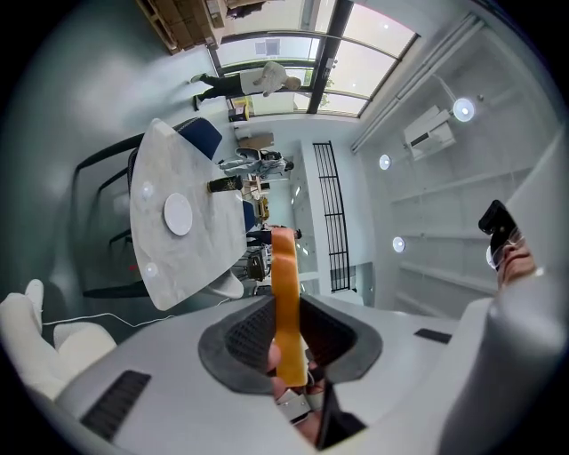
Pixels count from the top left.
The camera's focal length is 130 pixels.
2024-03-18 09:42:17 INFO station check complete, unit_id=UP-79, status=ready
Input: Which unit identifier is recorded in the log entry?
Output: UP-79
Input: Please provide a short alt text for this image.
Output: Fisheye view of a gripper holding an orange object in a bright room with a pale table.
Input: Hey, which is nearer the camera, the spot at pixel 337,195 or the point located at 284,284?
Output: the point located at 284,284
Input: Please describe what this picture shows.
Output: A wide-angle, sideways view of a bright indoor workspace shows dark gripper jaws around an orange object, with a table, chairs, several people and large windows beyond.
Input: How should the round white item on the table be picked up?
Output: It should be grasped gently by its edge and kept level while it is lifted.
